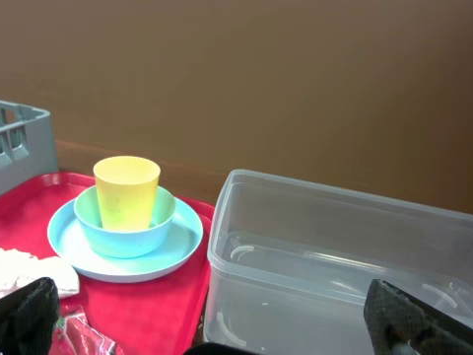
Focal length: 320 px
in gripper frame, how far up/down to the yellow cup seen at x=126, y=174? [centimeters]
down 8.0
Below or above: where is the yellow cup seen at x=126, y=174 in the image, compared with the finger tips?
above
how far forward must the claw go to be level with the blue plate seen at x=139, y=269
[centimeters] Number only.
19.8
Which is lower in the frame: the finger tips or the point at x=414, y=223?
the finger tips
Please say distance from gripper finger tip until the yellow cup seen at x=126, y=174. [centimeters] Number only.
29.6
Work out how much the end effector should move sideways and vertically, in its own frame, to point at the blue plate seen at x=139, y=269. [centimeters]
left 7.9 and down 16.2
